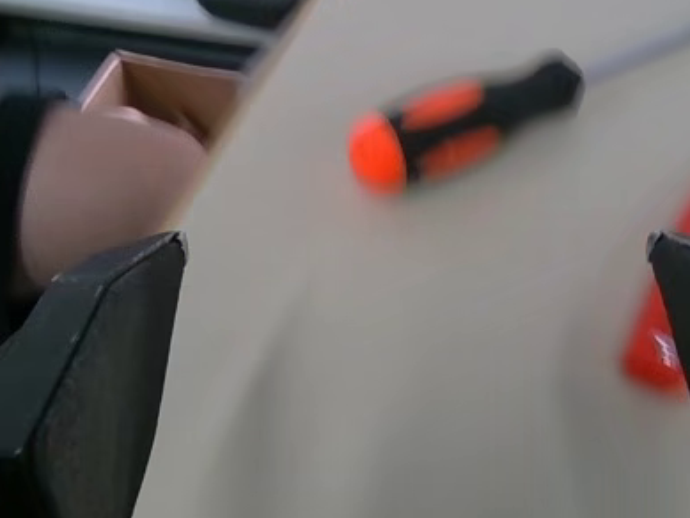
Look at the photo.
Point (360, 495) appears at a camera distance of 15.4 cm.
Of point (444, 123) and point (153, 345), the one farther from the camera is point (444, 123).
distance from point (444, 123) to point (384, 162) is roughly 2.1 cm
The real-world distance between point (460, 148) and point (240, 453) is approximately 10.3 cm.
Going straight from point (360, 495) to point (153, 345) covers 8.0 cm.
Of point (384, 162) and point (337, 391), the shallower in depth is point (337, 391).
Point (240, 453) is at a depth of 16.0 cm.
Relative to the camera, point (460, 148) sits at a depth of 20.1 cm.
